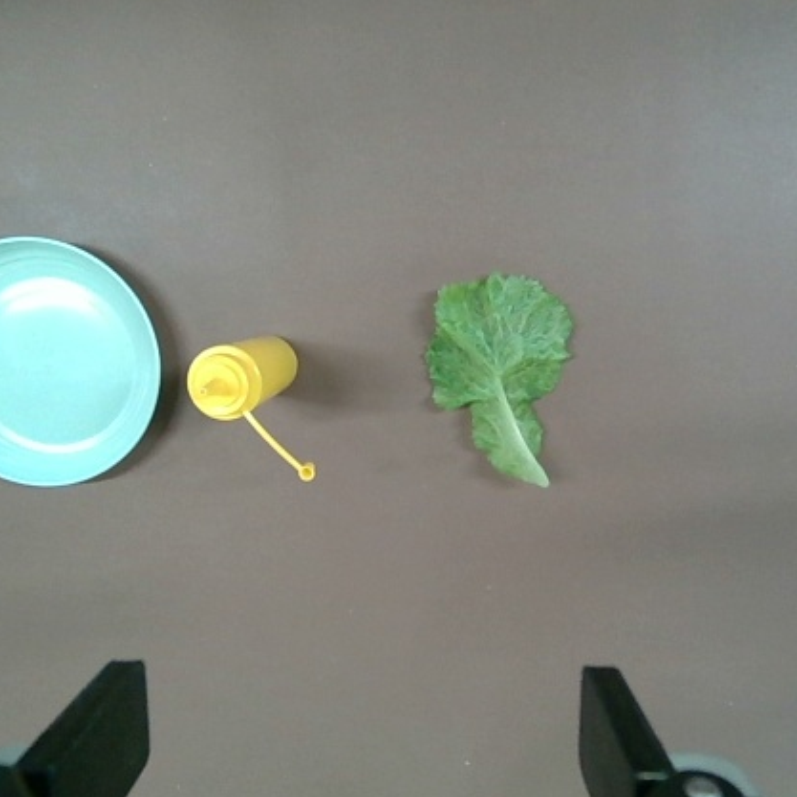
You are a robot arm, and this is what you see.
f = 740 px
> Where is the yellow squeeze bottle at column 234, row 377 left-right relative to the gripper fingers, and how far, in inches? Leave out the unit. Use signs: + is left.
4.0
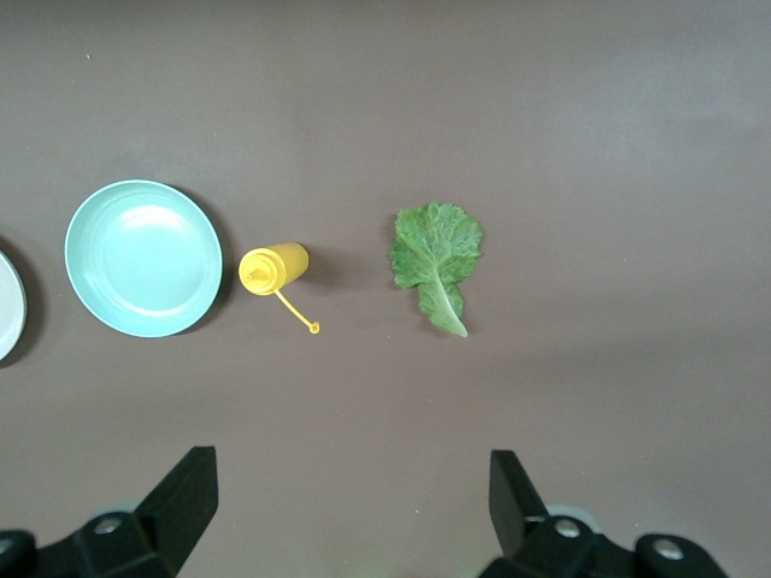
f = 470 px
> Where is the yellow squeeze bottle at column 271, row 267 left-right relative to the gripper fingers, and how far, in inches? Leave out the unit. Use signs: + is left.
4.0
